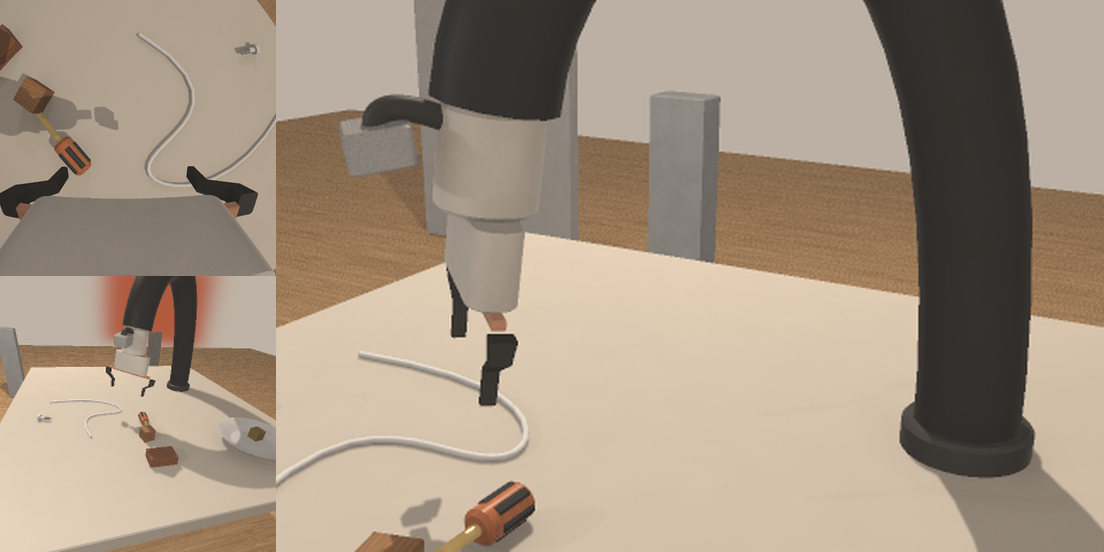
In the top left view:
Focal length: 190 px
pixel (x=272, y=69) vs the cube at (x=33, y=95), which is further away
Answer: Pixel (x=272, y=69).
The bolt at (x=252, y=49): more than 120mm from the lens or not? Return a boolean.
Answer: True
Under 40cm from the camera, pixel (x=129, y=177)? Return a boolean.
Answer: True
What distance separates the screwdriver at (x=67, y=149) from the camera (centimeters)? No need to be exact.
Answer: ~18cm.
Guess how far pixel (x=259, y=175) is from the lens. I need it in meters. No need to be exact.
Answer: ~0.25m.
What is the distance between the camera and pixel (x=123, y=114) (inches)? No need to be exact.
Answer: ~8in.
